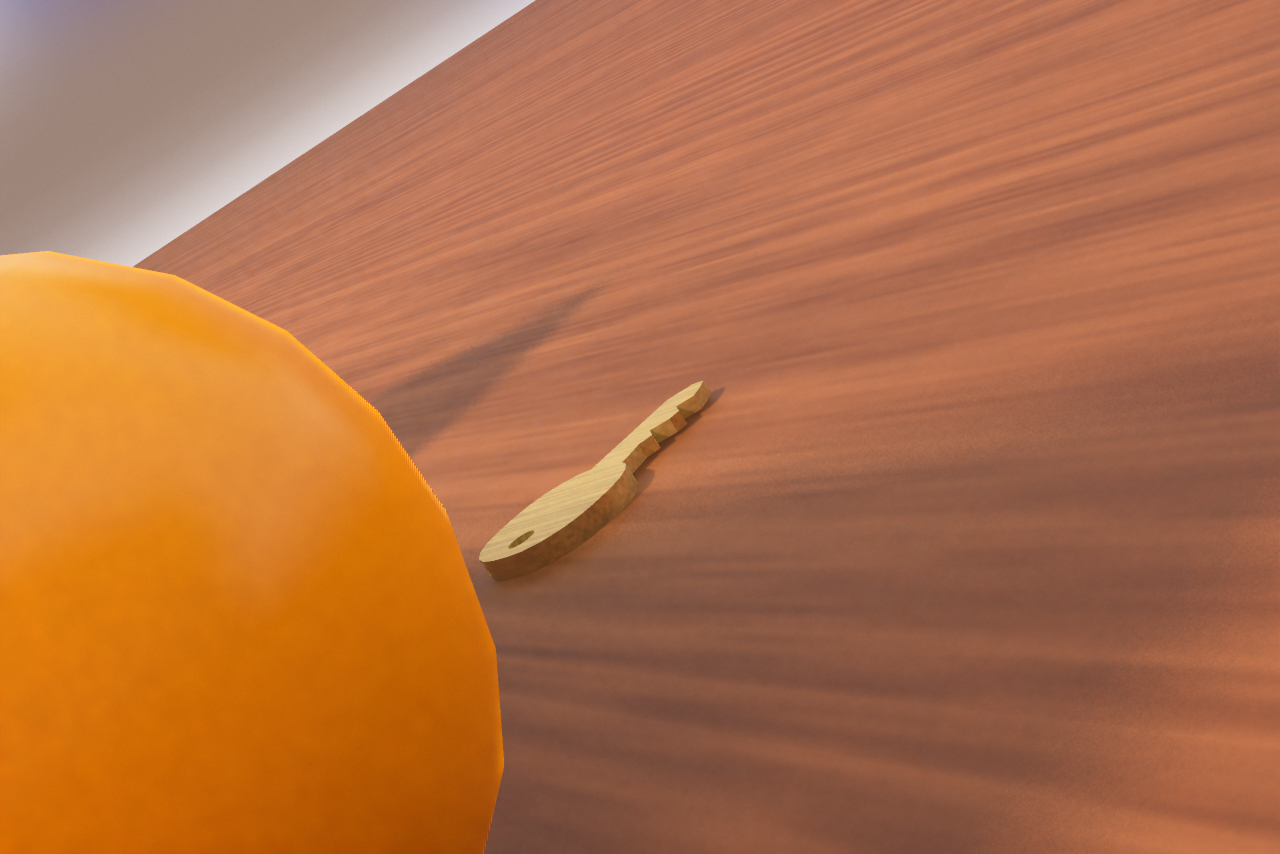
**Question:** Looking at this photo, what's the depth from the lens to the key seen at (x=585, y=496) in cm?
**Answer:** 26.7 centimetres

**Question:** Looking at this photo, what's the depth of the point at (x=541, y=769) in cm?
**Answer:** 19.5 centimetres

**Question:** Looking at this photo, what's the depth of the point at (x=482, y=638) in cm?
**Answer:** 15.4 centimetres

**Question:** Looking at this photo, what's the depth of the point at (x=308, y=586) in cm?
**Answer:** 13.4 centimetres

